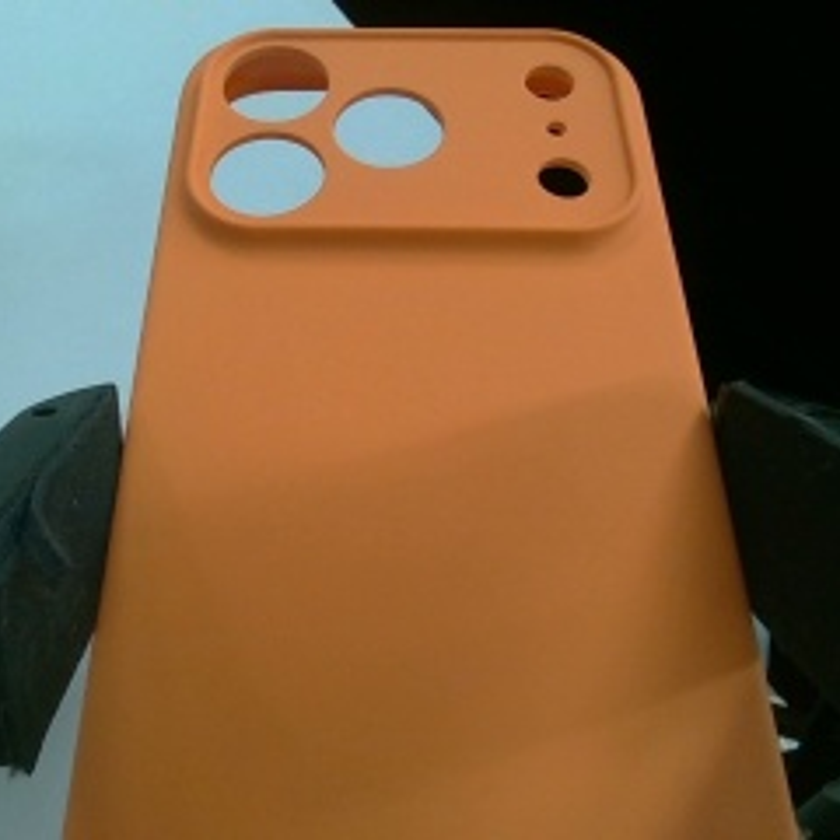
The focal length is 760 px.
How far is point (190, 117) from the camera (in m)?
0.106
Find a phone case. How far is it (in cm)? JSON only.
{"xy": [425, 649], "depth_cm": 8.2}
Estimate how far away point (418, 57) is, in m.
0.113
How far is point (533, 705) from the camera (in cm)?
8.0
